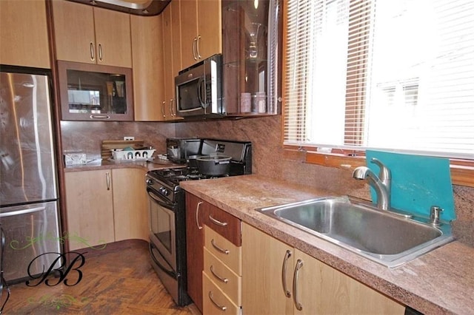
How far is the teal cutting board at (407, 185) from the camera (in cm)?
104.5
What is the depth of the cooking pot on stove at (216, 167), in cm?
203.1
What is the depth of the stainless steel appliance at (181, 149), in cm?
263.9
